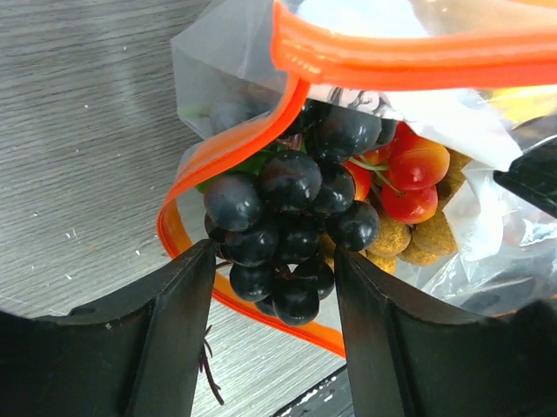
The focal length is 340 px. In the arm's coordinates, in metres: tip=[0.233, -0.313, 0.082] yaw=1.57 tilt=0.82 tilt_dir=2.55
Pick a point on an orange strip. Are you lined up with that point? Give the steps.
Orange strip: pixel (513, 58)
Spot straight below the gripper: (273, 248)
Gap right in the picture ≈ 0.001 m
Gap up in the picture ≈ 0.064 m
Picture right, in the arm's axes = (cos(yaw), sin(yaw)) = (cos(1.57), sin(1.57)) = (0.001, 1.000)
Picture up, in the arm's axes = (-sin(yaw), cos(yaw)) = (-1.000, 0.001)
Move = gap right × picture right + gap up × picture up = 0.001 × (0.001, 1.000) + 0.064 × (-1.000, 0.001) = (-0.064, 0.001) m
New position = tip + move = (0.233, -0.313) + (-0.064, 0.001) = (0.169, -0.312) m
Length of the move = √((-0.064)² + 0.001²) = 0.064 m
Lined up (within 0.02 m)? 0.064 ≥ 0.02, so no
